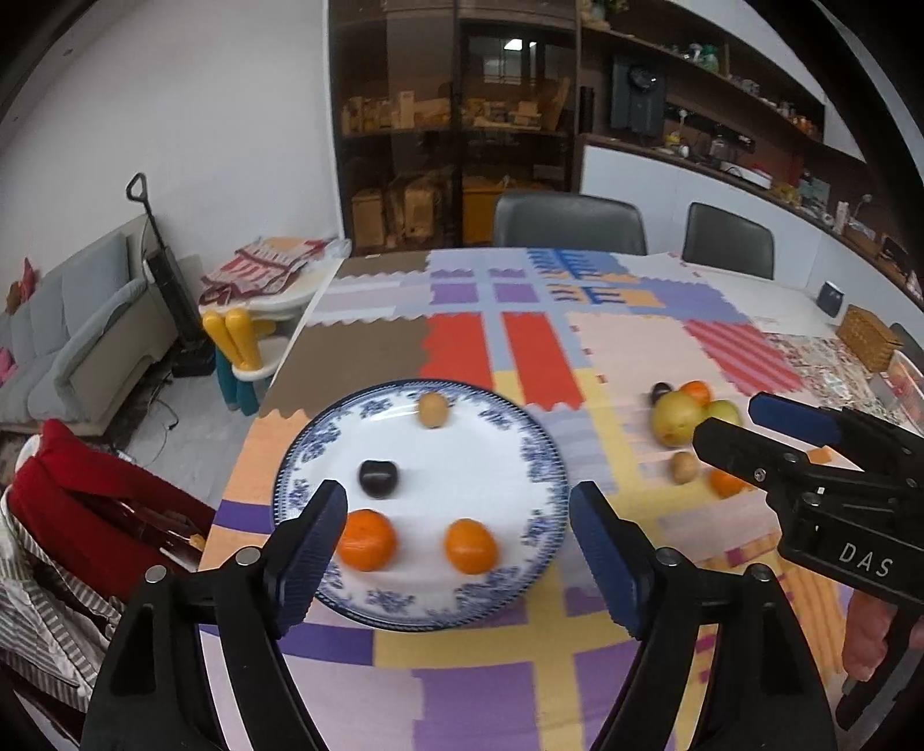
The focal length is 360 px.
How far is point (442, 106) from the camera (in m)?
0.945
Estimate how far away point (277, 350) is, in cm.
120.5
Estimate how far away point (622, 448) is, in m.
0.284
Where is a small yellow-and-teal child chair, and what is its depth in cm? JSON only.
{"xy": [243, 353], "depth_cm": 107.8}
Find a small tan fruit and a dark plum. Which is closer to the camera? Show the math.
Small tan fruit: pixel (432, 409), depth ~ 29.0 cm
Dark plum: pixel (379, 478), depth ~ 23.8 cm
Depths: 23.8 < 29.0
Answer: dark plum
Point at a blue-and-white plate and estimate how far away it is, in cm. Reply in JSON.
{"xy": [537, 457], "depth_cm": 26.8}
